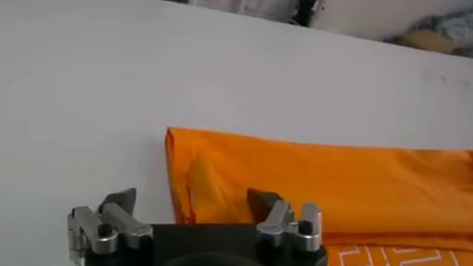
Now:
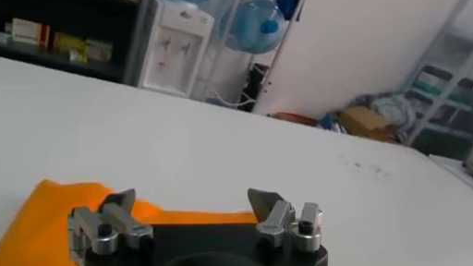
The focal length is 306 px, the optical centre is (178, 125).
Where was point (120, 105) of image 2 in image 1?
[202, 25]
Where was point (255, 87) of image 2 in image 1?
[306, 13]
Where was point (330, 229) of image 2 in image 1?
[424, 131]
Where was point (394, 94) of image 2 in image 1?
[467, 13]
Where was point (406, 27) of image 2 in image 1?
out of view
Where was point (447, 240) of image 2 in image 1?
out of view
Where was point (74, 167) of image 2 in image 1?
[183, 76]
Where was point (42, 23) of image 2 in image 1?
out of view
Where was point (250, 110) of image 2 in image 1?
hidden
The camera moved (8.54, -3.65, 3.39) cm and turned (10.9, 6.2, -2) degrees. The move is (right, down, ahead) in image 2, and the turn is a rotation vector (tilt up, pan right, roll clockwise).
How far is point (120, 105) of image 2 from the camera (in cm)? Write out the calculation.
In image 1: (202, 25)
Lens distortion: small
Without the rotation = (202, 25) rotated by (-10.9, -6.2, 2) degrees = (171, 87)
Disparity in x = 171 - 120 = 51 px
Pixels from centre = 171 - 178 = -7 px
Depth = (focal length × move right - pixels from centre × move ahead) / disparity = (306 × 8.54 - (-7) × 3.39) / 51 = (2613.24 - (-23.73)) / 51 = 2636.97 / 51 = 51.7 cm
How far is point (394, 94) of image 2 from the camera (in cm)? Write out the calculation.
In image 1: (467, 13)
Lens distortion: small
Without the rotation = (467, 13) rotated by (-10.9, -6.2, 2) degrees = (402, 90)
Disparity in x = 402 - 394 = 8 px, too small to triangulate
Depth ≈ 228.5 cm
